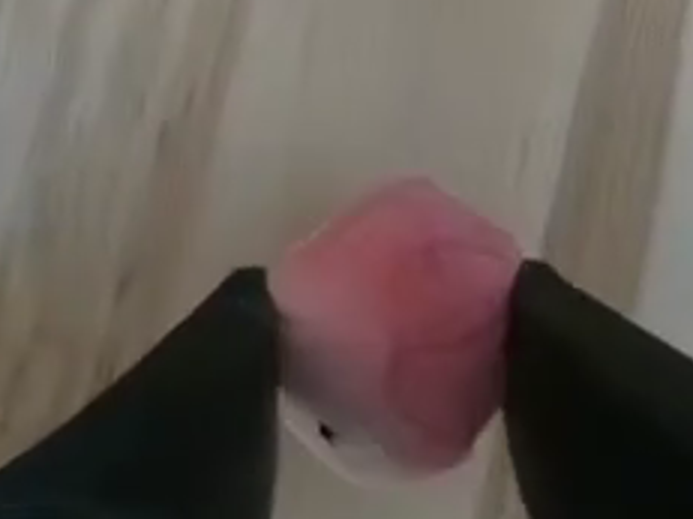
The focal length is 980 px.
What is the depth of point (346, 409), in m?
0.099
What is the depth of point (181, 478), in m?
0.062
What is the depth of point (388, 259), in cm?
10.3
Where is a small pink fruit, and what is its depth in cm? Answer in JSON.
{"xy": [397, 328], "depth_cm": 9.8}
